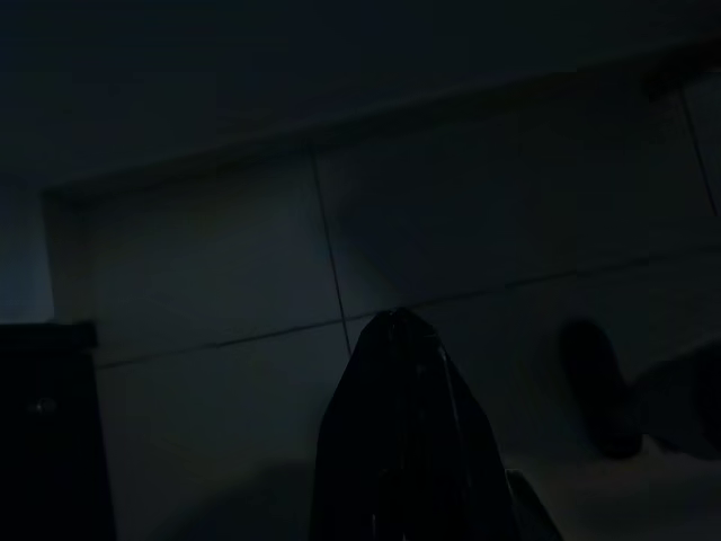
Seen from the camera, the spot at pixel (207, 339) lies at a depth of 70.4 centimetres.
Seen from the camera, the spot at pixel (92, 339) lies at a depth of 69.3 centimetres.
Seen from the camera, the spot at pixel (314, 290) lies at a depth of 68.7 centimetres.
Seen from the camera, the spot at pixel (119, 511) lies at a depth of 68.5 centimetres.
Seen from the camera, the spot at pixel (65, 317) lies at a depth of 65.3 centimetres.
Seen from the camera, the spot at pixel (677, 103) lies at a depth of 66.5 centimetres.
